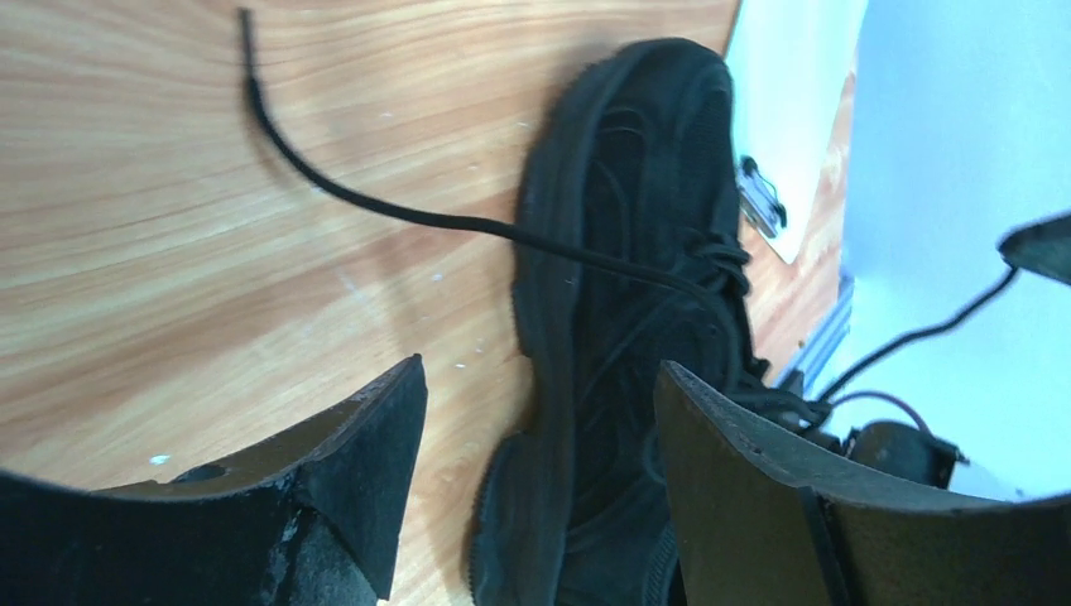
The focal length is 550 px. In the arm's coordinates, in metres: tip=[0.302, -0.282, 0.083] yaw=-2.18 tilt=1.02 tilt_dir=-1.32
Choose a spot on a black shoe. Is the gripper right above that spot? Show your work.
Black shoe: at (630, 196)
Where the gripper would land: (391, 327)
Gap right in the image ≈ 0.074 m
Gap up in the image ≈ 0.048 m
Image right, in the arm's axes = (cos(yaw), sin(yaw)) = (cos(-2.18), sin(-2.18)) = (-0.572, -0.820)
Image up, in the arm's axes = (-sin(yaw), cos(yaw)) = (0.820, -0.572)
Move = gap right · image right + gap up · image up = 0.074 · (-0.572, -0.820) + 0.048 · (0.820, -0.572) = (-0.003, -0.088) m
Target = tip + move = (0.302, -0.282) + (-0.003, -0.088) = (0.299, -0.370) m
Distance to move = √((-0.003)² + (-0.088)²) = 0.088 m
Lined up (within 0.02 m)? 0.088 ≥ 0.02, so no
